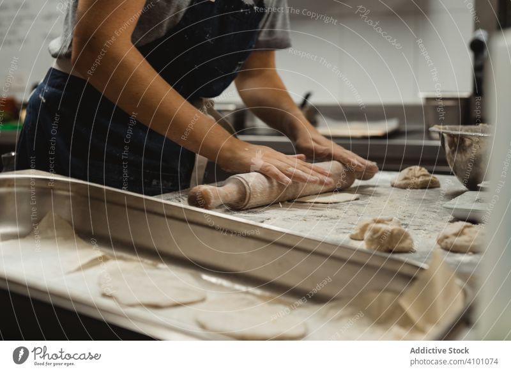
Could you tell me the width of the wooden rolling pin at pixel (264,189)? In meters, please. Digits only.

0.06

Range to the metal mixing bowl at pixel (466,151)? In meters, please. Digits only.

1.38

If I'm looking through this camera, how far away is the wooden rolling pin at pixel (264,189)? In meters, please. Digits only.

1.34

